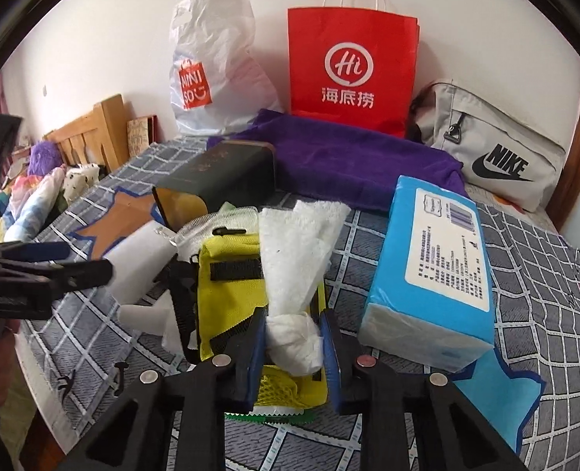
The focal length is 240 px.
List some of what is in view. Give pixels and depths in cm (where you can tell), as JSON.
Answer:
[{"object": "grey Nike bag", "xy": [495, 153]}, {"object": "yellow pouch", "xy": [230, 292], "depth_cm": 13.2}, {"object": "red paper bag", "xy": [351, 67], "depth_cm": 33.4}, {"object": "blue tissue pack", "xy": [433, 269], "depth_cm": 12.9}, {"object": "purple towel", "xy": [351, 160], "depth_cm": 35.7}, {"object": "white tissue", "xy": [297, 254], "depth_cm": 11.6}]

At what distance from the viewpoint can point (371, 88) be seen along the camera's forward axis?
1.133ft

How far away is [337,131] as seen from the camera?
408 millimetres

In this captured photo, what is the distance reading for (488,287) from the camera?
0.116 metres

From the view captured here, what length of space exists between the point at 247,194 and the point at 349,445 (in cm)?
23.1

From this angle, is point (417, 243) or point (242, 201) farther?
point (242, 201)

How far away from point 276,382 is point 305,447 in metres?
0.055

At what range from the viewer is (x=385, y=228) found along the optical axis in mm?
244

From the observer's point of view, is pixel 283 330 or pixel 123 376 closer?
pixel 283 330

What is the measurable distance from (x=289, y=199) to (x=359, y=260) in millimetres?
114

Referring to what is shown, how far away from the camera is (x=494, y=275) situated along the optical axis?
18.8 cm

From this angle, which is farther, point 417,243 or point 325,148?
point 325,148

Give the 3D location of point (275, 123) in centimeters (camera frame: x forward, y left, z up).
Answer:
(41.6, 2.7, 21.2)

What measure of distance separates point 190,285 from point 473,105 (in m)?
0.480

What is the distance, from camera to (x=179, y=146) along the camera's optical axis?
0.433 meters

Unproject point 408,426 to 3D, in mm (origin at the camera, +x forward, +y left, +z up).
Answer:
(102, -76, -120)

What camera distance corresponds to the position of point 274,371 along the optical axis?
0.101 metres

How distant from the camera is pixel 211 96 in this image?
376mm
